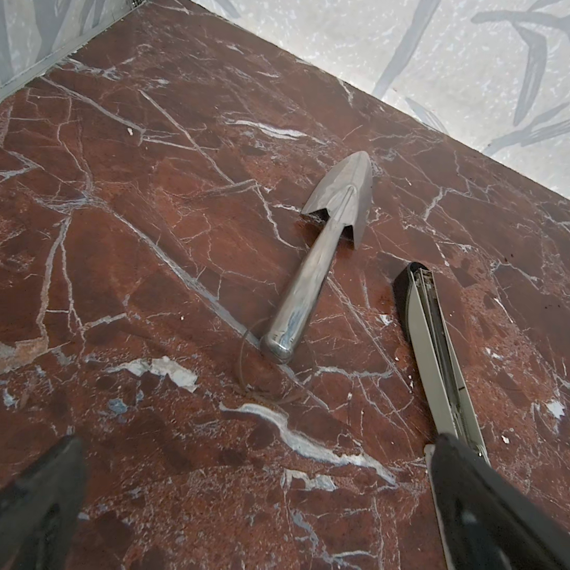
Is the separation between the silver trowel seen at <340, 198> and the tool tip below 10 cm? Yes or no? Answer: no
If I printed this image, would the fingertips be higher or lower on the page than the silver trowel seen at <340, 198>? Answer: lower
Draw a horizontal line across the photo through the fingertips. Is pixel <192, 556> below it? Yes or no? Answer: yes
